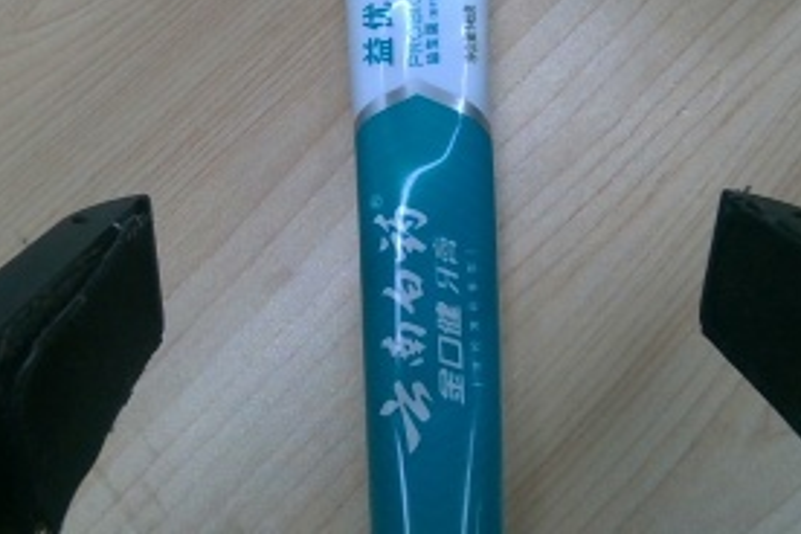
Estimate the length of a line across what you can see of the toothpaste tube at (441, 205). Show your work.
Physical size ≈ 3.2 cm
Edge pixels: (361, 207), (495, 205)
Apparent size = √((495 − 361)² + (207 − 205)²) = 134 px
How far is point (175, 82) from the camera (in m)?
0.193
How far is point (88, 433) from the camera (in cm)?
7.4
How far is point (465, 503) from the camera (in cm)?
13.4
